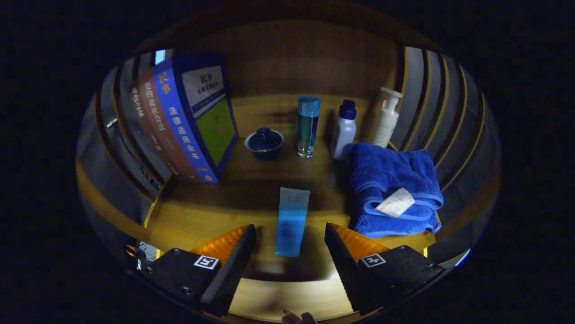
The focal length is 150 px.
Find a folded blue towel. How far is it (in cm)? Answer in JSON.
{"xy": [391, 188], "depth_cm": 15.1}
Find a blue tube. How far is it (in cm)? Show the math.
Pixel: (291, 221)
Edge pixels: (277, 221), (305, 225)
Span in the image = sqrt((305 - 277)**2 + (225 - 221)**2) = 28 px
Physical span ~ 3.9 cm
Depth = focal length * physical span / span in the image = 150 * 3.9 / 28 = 20.9 cm
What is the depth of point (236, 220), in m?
0.204
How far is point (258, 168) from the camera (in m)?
0.286
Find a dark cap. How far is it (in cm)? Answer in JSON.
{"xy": [347, 110], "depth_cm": 21.3}
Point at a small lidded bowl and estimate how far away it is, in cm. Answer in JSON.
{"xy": [264, 143], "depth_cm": 26.4}
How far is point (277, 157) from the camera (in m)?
0.310
